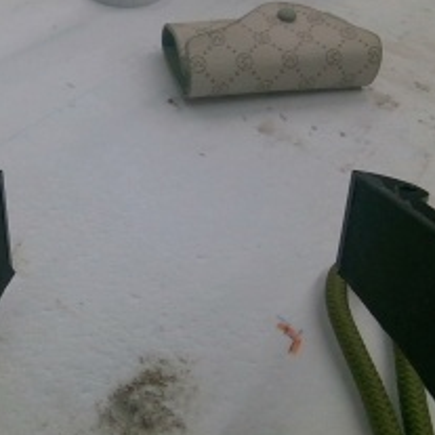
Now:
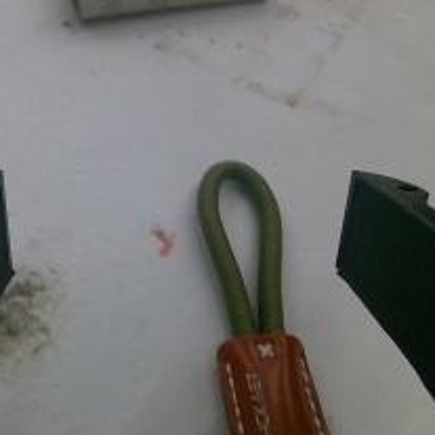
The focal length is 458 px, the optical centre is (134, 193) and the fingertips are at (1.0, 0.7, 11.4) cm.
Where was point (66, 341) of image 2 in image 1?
out of view
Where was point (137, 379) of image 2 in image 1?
out of view
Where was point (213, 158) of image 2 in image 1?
[330, 250]
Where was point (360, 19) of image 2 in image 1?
out of view
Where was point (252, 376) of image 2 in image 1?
out of view
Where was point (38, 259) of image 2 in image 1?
[166, 346]
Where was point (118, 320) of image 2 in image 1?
[254, 421]
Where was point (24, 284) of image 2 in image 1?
[154, 373]
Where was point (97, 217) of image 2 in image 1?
[221, 305]
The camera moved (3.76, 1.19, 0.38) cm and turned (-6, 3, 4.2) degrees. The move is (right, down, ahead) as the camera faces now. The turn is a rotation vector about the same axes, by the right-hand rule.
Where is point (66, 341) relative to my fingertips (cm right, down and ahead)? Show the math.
Same point in image 1: out of view, so can't triangulate
Estimated depth: about 13.5 cm
Right of the camera = (x - centre x) * depth / focal length = (66 - 134) * 13.5 / 458 = -2.0 cm
Down from the camera = (y - centre y) * depth / focal length = (341 - 193) * 13.5 / 458 = 4.4 cm
Offset = (right, down, depth) - fingertips = (-2.0, 4.4, 13.5) - (1.0, 0.7, 11.4) = (-3.0, 3.7, 2.1) cm
Between the fingers? no
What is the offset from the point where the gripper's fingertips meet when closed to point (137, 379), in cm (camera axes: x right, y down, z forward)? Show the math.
Same point in image 1: out of view, so can't triangulate
Estimated depth: about 12.9 cm
Right of the camera = (x - centre x) * depth / focal length = (137 - 134) * 12.9 / 458 = 0.1 cm
Down from the camera = (y - centre y) * depth / focal length = (379 - 193) * 12.9 / 458 = 5.2 cm
Offset = (right, down, depth) - fingertips = (0.1, 5.2, 12.9) - (1.0, 0.7, 11.4) = (-0.9, 4.5, 1.5) cm
Between the fingers? no
